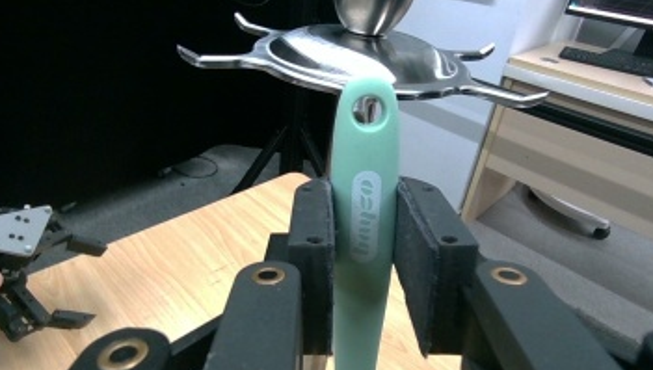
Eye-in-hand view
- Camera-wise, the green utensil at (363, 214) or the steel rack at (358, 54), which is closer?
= green utensil
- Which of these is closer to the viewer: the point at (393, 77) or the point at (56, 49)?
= point at (393, 77)
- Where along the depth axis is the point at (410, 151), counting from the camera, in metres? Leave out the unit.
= 1.76
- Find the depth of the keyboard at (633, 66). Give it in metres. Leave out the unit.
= 1.36
